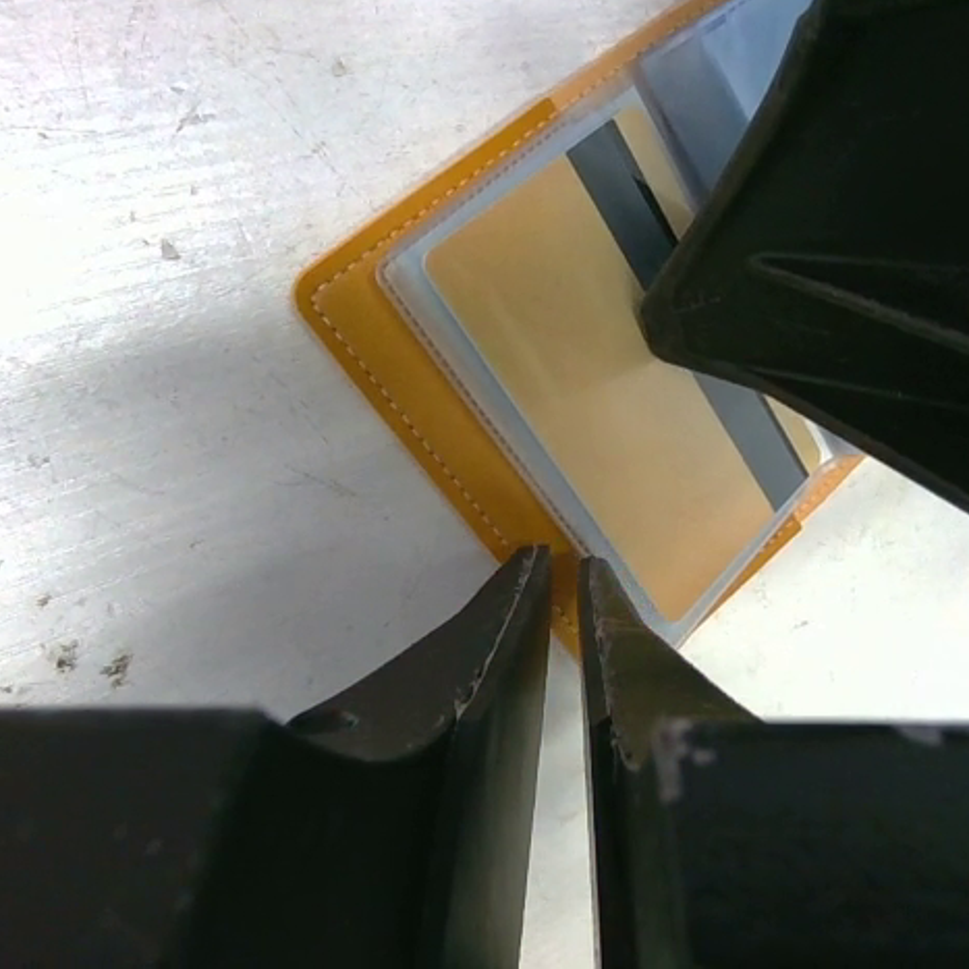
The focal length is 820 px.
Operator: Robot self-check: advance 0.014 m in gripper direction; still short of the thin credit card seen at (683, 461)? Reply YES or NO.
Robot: YES
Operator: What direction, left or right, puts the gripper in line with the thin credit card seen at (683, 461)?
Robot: Right
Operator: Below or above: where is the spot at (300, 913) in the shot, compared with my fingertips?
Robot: Below
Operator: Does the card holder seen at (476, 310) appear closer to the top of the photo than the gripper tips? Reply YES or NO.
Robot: YES
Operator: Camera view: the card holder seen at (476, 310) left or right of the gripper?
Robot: Left
